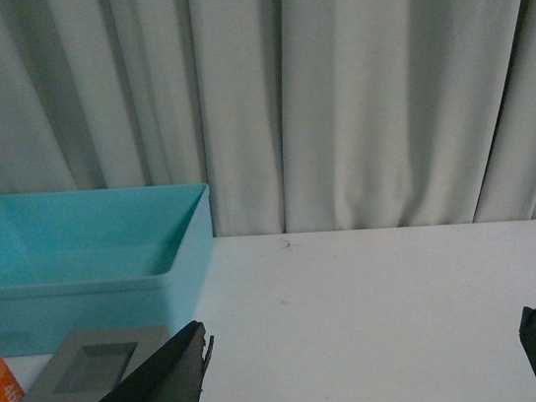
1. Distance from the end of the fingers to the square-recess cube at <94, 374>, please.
327mm
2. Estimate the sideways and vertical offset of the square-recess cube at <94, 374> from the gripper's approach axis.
202mm to the left, then 205mm down
